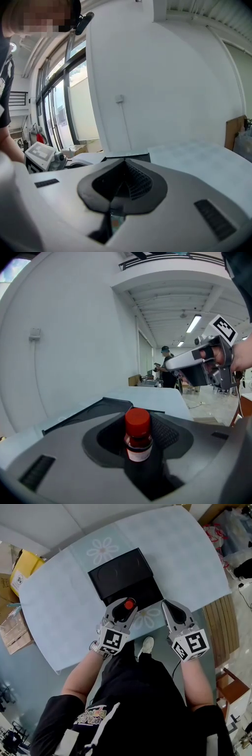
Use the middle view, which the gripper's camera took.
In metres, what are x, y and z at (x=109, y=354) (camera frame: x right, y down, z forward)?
(-0.234, -0.327, 1.015)

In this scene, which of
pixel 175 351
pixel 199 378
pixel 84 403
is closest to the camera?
pixel 199 378

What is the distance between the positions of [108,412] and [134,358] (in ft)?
5.75

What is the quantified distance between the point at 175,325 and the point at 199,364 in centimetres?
351.9

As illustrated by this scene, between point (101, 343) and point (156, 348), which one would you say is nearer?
point (101, 343)

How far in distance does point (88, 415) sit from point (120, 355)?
1158mm

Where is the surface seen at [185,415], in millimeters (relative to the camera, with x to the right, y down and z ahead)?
(242, 160, 232)

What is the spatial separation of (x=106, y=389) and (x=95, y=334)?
69.9 cm

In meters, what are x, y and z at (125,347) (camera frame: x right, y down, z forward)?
(-0.022, -0.586, 1.378)

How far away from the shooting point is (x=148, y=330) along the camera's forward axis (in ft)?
8.95

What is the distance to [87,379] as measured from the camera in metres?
0.73

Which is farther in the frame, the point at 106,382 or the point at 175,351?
the point at 175,351

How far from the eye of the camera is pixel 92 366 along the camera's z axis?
2.571 ft

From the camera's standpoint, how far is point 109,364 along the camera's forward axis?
102.5 cm

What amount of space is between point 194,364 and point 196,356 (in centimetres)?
1.7

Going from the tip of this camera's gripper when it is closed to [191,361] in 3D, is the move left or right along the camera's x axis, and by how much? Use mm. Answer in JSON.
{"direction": "right", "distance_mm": 104}

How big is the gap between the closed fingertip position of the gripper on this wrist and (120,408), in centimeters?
14.9

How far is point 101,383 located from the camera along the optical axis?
90.4 cm

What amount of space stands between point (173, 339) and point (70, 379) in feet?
16.88

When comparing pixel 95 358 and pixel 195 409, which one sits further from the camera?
pixel 195 409

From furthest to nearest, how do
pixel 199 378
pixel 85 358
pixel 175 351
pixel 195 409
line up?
pixel 175 351
pixel 195 409
pixel 85 358
pixel 199 378

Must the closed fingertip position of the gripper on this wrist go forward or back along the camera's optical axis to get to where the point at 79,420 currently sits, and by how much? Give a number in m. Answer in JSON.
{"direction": "forward", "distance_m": 0.077}

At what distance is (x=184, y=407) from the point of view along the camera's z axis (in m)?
0.28

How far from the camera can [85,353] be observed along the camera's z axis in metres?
0.70

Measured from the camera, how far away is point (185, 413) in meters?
0.24

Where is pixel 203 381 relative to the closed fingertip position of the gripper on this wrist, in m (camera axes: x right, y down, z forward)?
(0.165, -0.044, 0.014)

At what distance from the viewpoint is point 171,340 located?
4.02 m
